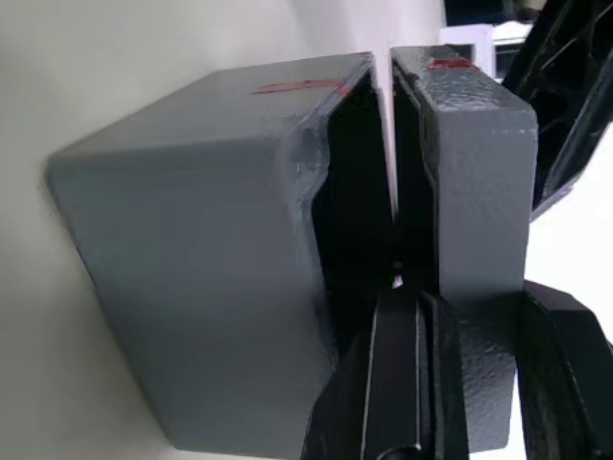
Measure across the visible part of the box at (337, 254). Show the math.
Actual span ≈ 7.2 cm
Edges: (86, 267), (525, 245)
Span in the image = sqrt((525 - 86)^2 + (267 - 245)^2) = 440 px
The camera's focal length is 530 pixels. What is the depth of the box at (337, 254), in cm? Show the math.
Depth = focal length * actual span / span in the image = 530 * 7.2 / 440 = 8.7 cm
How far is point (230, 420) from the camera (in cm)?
10.3
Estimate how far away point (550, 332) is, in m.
0.073
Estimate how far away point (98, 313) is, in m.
0.098
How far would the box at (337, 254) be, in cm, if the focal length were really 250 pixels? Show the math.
Depth = focal length * actual span / span in the image = 250 * 7.2 / 440 = 4.1 cm
